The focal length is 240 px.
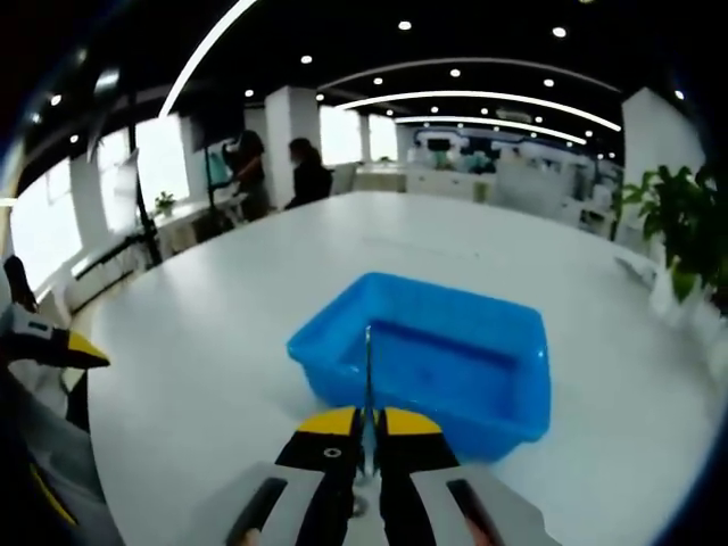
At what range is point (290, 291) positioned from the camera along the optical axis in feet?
1.050

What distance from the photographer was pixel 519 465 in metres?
0.107

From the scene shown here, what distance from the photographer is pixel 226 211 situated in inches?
72.89

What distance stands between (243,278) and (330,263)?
14.9 centimetres

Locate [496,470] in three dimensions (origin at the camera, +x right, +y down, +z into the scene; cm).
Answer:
(8.6, 12.0, 10.9)

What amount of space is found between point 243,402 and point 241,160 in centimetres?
242.0

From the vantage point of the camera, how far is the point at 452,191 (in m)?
2.279

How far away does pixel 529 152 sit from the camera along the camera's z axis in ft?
11.921

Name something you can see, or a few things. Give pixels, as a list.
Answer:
- tweezers (367,370)

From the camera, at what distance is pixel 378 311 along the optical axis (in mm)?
243

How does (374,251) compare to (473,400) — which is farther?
(374,251)

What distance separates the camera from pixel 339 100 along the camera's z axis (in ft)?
12.674

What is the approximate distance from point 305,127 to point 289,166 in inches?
28.97

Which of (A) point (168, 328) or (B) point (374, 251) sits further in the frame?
(B) point (374, 251)

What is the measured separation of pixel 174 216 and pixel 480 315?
8.407ft

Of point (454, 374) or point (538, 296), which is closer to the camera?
point (454, 374)

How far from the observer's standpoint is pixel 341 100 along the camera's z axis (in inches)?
152.86

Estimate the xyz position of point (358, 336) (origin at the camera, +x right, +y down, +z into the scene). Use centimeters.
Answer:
(-0.9, 4.5, 23.2)
